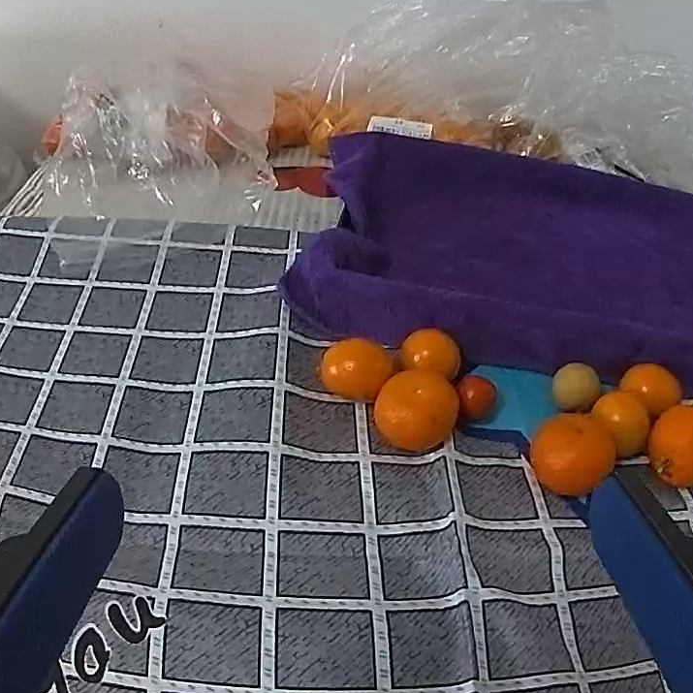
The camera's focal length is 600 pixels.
Query: Given the purple towel near (541, 262) and the yellow-green fruit near (573, 389), return the one closer to the camera.
Result: yellow-green fruit
Query: How wide must the gripper open to fit around the biggest orange near (417, 402) (cm)?
Result: 3.8
